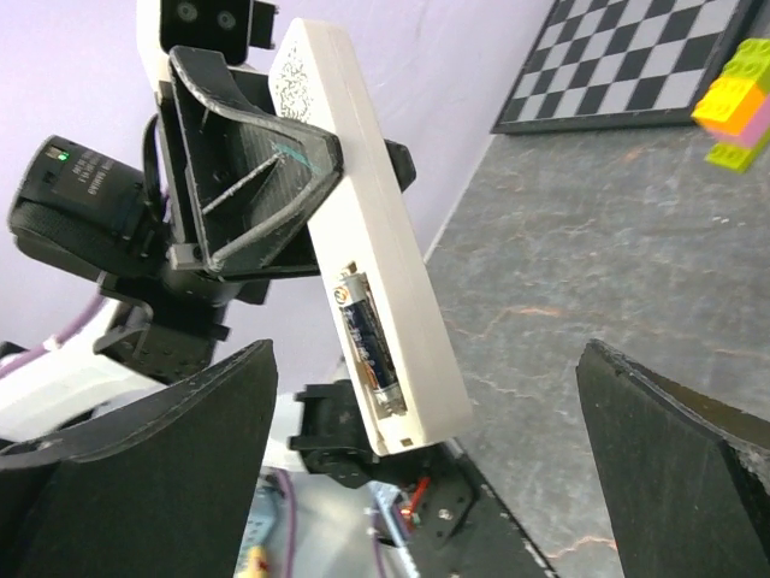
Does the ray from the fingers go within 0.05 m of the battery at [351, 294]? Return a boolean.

True

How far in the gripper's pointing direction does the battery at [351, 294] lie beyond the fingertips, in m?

0.022 m.

